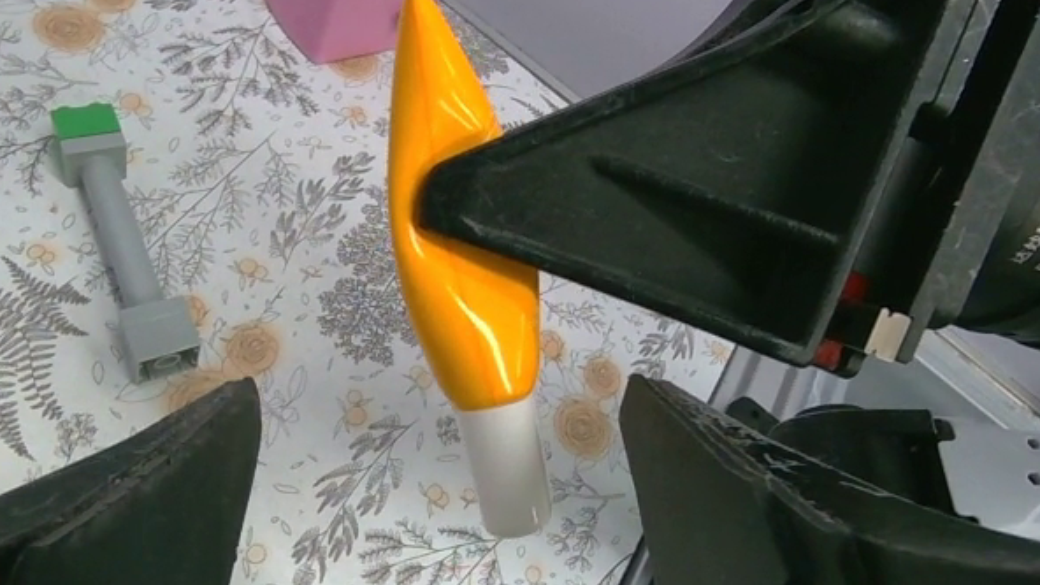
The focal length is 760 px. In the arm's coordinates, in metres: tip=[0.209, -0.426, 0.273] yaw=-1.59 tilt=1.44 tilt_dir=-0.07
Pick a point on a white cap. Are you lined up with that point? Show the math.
White cap: pixel (499, 429)
Where the gripper would land, going straight down: (444, 396)
Error right in the image ≈ 0.012 m
Error up in the image ≈ -0.006 m
Image right, in the arm's axes = (cos(yaw), sin(yaw)) = (cos(-1.59), sin(-1.59)) = (-0.019, -1.000)
Image up, in the arm's axes = (-sin(yaw), cos(yaw)) = (1.000, -0.019)
Move = error right × image right + error up × image up = 0.012 × (-0.019, -1.000) + (-0.006) × (1.000, -0.019) = (-0.006, -0.012) m
Goal = tip + move = (0.209, -0.426) + (-0.006, -0.012) = (0.203, -0.438) m
Distance to move = √((-0.006)² + (-0.012)²) = 0.013 m
Lined up (within 0.02 m)? 0.013 < 0.02, so yes
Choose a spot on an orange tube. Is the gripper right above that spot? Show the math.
Orange tube: pixel (469, 288)
Where the gripper would land, going straight down: (444, 396)
Error right in the image ≈ 0.001 m
Error up in the image ≈ 0.017 m
Image right, in the arm's axes = (cos(yaw), sin(yaw)) = (cos(-1.59), sin(-1.59)) = (-0.019, -1.000)
Image up, in the arm's axes = (-sin(yaw), cos(yaw)) = (1.000, -0.019)
Move = error right × image right + error up × image up = 0.001 × (-0.019, -1.000) + 0.017 × (1.000, -0.019) = (0.017, -0.001) m
Goal = tip + move = (0.209, -0.426) + (0.017, -0.001) = (0.226, -0.427) m
Distance to move = √(0.017² + (-0.001)²) = 0.017 m
Lined up (within 0.02 m)? 0.017 < 0.02, so yes
